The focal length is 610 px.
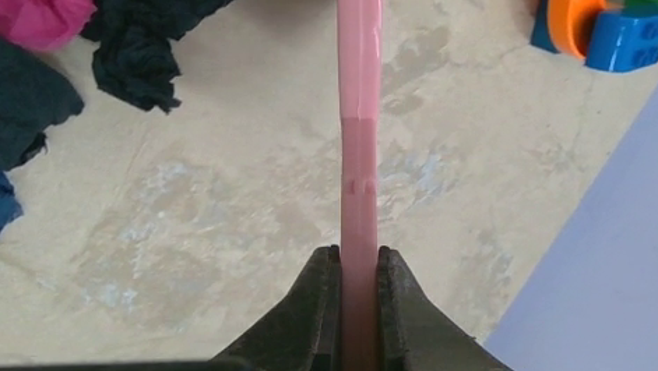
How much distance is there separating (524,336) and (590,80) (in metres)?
0.237

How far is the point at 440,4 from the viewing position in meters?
0.306

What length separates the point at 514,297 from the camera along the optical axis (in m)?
0.533

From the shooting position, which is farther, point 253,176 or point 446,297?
point 446,297

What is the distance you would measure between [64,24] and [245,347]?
14.1 cm

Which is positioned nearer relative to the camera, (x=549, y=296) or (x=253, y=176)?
(x=253, y=176)

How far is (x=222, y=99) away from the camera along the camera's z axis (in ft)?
0.837

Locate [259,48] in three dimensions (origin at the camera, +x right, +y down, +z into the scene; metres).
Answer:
(-0.028, -0.057, 0.254)

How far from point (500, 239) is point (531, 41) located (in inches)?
6.41

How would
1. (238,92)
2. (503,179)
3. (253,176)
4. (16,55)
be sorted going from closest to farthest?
(16,55) → (238,92) → (253,176) → (503,179)

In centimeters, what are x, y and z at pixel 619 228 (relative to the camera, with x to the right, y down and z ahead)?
(25.4, 3.7, 51.3)

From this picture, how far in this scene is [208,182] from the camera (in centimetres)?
27.1

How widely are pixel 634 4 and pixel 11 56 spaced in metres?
0.330

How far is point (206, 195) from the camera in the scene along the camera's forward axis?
0.274m

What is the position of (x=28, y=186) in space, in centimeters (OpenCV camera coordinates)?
(-10.8, 0.0, 22.4)

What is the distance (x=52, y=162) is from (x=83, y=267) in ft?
0.165

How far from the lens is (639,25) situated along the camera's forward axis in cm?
32.3

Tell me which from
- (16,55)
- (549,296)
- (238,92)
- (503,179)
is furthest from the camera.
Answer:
(549,296)

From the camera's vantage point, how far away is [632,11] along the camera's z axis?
328 millimetres

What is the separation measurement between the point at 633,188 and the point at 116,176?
443 mm

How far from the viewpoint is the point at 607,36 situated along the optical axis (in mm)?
328

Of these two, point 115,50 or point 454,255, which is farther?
point 454,255

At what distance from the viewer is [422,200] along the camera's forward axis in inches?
14.79
